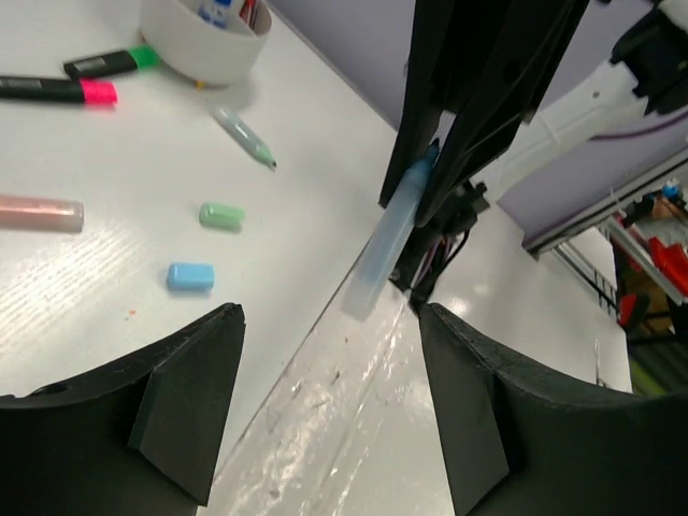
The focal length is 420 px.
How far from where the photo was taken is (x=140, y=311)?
0.37 meters

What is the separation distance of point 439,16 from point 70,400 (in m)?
0.19

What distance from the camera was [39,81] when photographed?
1.315ft

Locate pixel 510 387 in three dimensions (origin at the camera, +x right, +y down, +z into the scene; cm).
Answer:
(2.8, 2.1, 7.2)

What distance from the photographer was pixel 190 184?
1.516 feet

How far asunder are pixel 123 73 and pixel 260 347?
356 mm

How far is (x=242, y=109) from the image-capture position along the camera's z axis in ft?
1.88

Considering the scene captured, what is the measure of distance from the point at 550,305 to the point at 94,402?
856 mm

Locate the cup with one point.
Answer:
(202,56)

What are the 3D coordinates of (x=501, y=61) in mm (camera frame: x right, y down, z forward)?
(64, -84, 172)

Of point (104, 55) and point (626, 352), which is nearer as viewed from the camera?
point (104, 55)

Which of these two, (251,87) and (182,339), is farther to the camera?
(251,87)

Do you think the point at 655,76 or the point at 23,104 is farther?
the point at 655,76

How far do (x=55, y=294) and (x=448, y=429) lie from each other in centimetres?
34.5

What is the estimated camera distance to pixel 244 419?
373 millimetres

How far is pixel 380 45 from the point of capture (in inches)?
30.30

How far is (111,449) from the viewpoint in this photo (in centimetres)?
6.7

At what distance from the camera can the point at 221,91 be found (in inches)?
22.25
